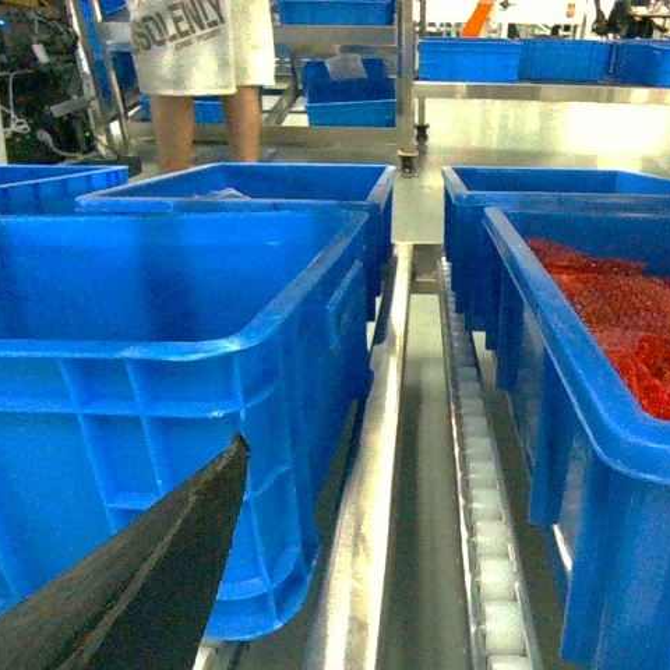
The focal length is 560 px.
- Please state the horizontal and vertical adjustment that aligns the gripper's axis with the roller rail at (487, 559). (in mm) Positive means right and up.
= [41, -233]
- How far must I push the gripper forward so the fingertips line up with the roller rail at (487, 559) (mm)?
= 167
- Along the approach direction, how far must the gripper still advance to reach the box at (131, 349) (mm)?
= 105
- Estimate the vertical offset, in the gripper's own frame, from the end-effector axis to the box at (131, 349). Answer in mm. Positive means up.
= -38
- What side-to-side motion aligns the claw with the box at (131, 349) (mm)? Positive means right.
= -116
